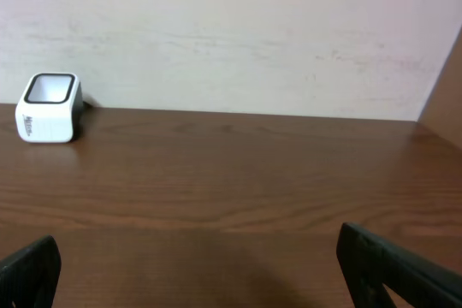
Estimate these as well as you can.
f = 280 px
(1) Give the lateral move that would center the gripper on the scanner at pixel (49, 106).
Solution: 22.7 centimetres to the left to line up with the scanner at pixel (49, 106).
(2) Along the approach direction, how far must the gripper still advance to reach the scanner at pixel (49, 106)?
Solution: Roughly 36.1 centimetres.
